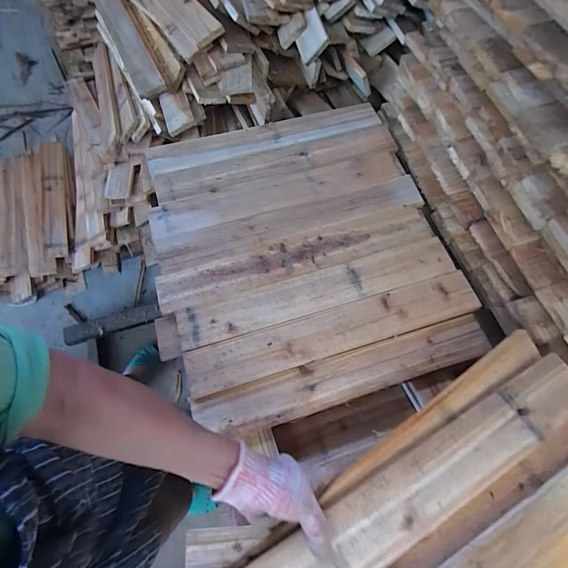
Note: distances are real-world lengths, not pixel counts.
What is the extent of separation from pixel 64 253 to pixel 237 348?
3.022 feet

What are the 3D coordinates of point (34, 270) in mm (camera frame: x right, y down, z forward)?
(-807, -44, 1111)

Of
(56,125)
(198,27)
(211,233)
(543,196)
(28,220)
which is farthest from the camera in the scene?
(56,125)

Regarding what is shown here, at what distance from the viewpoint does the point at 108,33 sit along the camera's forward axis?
978 millimetres

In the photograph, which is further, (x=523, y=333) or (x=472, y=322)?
(x=472, y=322)

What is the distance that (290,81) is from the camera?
2.936ft

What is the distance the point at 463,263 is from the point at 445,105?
297 millimetres

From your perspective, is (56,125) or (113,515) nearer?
(113,515)

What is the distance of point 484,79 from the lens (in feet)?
1.697

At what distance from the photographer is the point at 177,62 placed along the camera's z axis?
866 mm

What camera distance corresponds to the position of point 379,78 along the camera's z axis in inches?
39.53

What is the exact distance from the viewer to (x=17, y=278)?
1.114m

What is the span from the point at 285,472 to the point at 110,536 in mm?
329

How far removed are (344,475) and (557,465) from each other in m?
0.266

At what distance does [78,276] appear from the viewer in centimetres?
120.5

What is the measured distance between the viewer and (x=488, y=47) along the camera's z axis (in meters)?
0.511

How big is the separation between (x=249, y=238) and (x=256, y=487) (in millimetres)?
398

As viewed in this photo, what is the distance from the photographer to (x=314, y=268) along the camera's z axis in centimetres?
61.4

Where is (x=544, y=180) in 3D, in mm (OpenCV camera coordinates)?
(360, -144, 482)

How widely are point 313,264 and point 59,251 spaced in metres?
0.957

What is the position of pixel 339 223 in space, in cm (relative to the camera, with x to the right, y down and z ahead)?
(10.3, -11.3, 64.7)

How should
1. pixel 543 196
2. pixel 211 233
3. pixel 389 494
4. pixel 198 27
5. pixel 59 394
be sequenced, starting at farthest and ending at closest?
pixel 198 27
pixel 211 233
pixel 543 196
pixel 389 494
pixel 59 394

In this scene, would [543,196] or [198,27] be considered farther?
[198,27]
